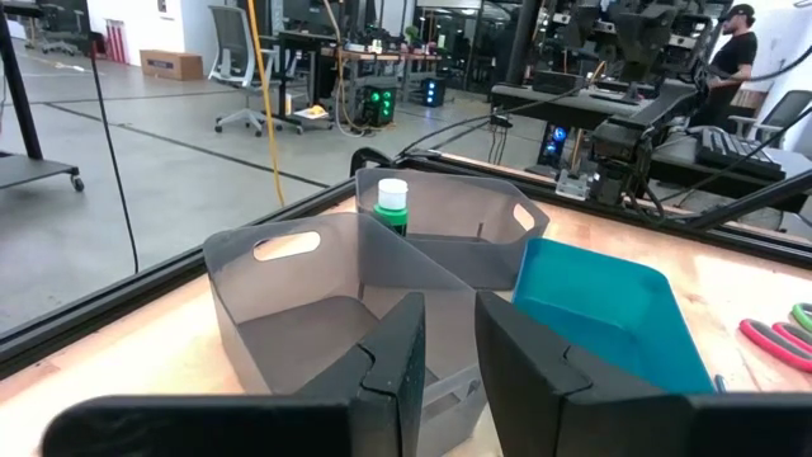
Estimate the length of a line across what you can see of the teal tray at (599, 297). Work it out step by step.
Actual size ≈ 15.8 cm
Opposite edges: (523, 261), (695, 348)
Size in the image = √((695 − 523)² + (348 − 261)²) = 193 px
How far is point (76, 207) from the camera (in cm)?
226.0
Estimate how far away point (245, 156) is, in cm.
350.0
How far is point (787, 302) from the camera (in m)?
0.497
